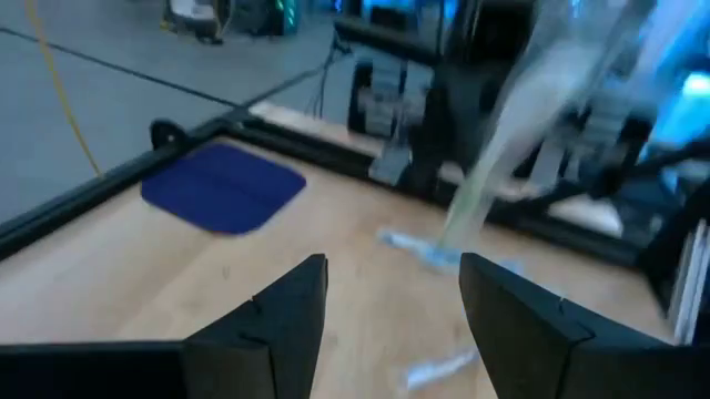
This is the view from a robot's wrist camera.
depth from camera for the surface at (29, 34)
Use cm. Roughly is fine. Digits only.
Answer: 322
Find the depth of the surface at (49, 215). Use cm. Roughly is fine. Digits only.
Answer: 40
Which is the more distant of the surface at (366, 217) and the surface at (161, 58)?
Answer: surface at (161, 58)
what is distance of the surface at (220, 41) to the camera
Use cm. Roughly is fine. Digits only.
Answer: 410
What's the camera's distance to the surface at (120, 227) (cm)? Roughly is fine. Digits only.
Answer: 43
From the surface at (29, 34), how far is the surface at (220, 41) (cm)? Roughly is fine. Digits only.
Answer: 167
Tell me if the surface at (64, 268) is nearer to the camera than 70 centimetres.
Answer: yes
How much distance lies between the surface at (64, 268) and the surface at (49, 215), point to point (cm)? Roughly is fine. Digits only.
Answer: 8
